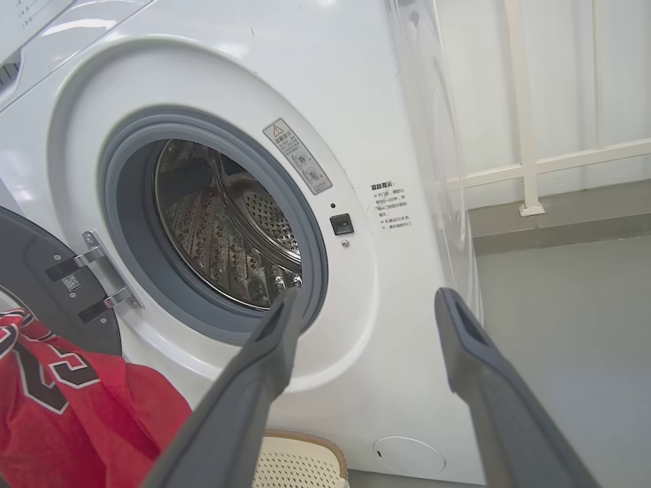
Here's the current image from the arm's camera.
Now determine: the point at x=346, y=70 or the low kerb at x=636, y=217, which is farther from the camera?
low kerb at x=636, y=217
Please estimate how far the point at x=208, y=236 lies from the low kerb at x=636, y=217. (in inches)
38.1
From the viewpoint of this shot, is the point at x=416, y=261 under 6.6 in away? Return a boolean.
False
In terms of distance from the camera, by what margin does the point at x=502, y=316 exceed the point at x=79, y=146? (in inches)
11.4
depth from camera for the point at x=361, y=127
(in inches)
10.0
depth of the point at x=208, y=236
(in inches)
26.5
